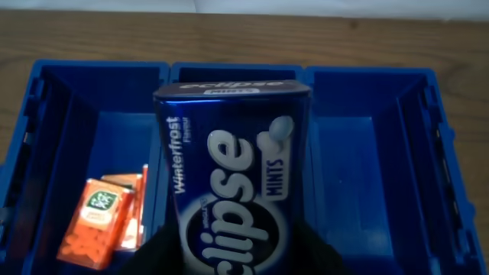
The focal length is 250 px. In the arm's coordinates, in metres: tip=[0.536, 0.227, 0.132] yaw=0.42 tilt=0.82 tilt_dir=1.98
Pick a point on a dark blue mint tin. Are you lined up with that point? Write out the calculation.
Dark blue mint tin: pixel (232, 176)
Going straight down, the gripper lands at: (243, 216)
Gap right in the picture ≈ -0.003 m
Gap up in the picture ≈ 0.008 m
Picture right, in the arm's axes = (cos(yaw), sin(yaw)) = (cos(0.42), sin(0.42)) = (0.913, 0.408)
Picture up, in the arm's axes = (-sin(yaw), cos(yaw)) = (-0.408, 0.913)
Move = gap right × picture right + gap up × picture up = -0.003 × (0.913, 0.408) + 0.008 × (-0.408, 0.913) = (-0.006, 0.006) m
Target = tip + move = (0.536, 0.227) + (-0.006, 0.006) = (0.530, 0.233) m
Distance to move = √((-0.006)² + 0.006²) = 0.008 m
Lined up (within 0.02 m)? 0.008 < 0.02, so yes
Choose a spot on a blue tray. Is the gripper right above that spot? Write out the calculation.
Blue tray: pixel (367, 72)
Going straight down, the gripper lands at: (243, 216)
Gap right in the picture ≈ 0.092 m
Gap up in the picture ≈ 0.109 m
Picture right, in the arm's axes = (cos(yaw), sin(yaw)) = (cos(0.42), sin(0.42)) = (0.913, 0.408)
Picture up, in the arm's axes = (-sin(yaw), cos(yaw)) = (-0.408, 0.913)
Move = gap right × picture right + gap up × picture up = 0.092 × (0.913, 0.408) + 0.109 × (-0.408, 0.913) = (0.040, 0.137) m
Target = tip + move = (0.536, 0.227) + (0.040, 0.137) = (0.576, 0.364) m
Distance to move = √(0.040² + 0.137²) = 0.143 m
Lined up (within 0.02 m)? 0.143 ≥ 0.02, so no
